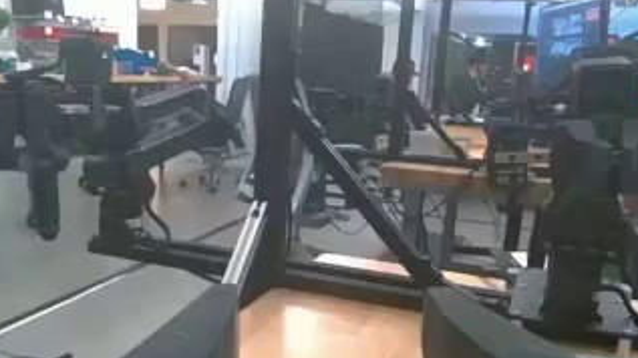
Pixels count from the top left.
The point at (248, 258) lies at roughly 27.4 inches from the camera.
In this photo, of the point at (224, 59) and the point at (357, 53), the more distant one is the point at (224, 59).
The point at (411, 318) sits 27.3 inches from the camera.
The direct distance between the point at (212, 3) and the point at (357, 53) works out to 113.3 inches.
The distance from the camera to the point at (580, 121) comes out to 22.0 inches.
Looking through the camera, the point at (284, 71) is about 27.0 inches away.
